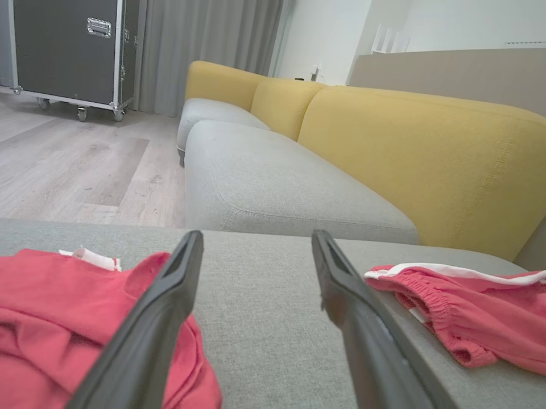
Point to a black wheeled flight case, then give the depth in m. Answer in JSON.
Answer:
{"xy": [68, 51], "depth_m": 1.861}

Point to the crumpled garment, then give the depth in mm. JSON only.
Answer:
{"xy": [5, 318], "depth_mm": 123}

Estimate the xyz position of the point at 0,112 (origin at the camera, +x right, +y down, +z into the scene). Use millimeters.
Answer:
(-1902, -654, 1787)

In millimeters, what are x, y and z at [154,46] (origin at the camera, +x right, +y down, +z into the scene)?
(-1242, -1665, 2891)

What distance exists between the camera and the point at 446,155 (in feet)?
2.509

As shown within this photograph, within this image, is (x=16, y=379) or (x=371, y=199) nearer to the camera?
(x=16, y=379)

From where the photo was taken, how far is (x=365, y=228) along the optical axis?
0.661 m

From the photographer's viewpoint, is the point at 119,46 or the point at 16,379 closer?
the point at 16,379

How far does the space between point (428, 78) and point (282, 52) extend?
2.072 metres

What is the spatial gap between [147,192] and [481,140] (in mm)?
1217

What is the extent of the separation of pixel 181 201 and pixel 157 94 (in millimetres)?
2351

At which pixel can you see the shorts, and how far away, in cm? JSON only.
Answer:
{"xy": [494, 313], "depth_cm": 26.2}

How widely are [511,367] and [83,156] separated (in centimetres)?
179.1

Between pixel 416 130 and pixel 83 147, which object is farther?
pixel 83 147

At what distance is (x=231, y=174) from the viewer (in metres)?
0.696

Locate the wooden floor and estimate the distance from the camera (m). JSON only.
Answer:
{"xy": [5, 159], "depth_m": 1.184}

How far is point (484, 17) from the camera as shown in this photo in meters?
1.301

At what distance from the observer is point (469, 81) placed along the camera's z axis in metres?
1.072

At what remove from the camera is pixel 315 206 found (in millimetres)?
641

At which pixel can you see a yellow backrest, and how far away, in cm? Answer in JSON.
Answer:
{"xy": [431, 153], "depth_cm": 80.9}

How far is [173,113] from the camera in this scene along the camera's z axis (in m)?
3.188

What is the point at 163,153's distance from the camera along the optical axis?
1.855 m

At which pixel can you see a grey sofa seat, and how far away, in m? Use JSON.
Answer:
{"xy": [267, 182], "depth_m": 0.671}
